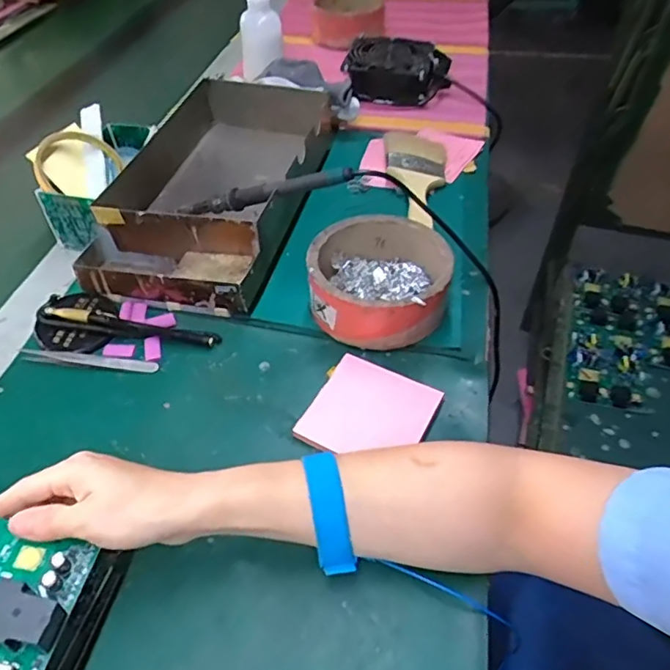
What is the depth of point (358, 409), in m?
0.415
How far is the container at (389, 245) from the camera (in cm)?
47.7
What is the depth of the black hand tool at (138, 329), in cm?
47.0
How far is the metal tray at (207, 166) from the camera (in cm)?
58.0
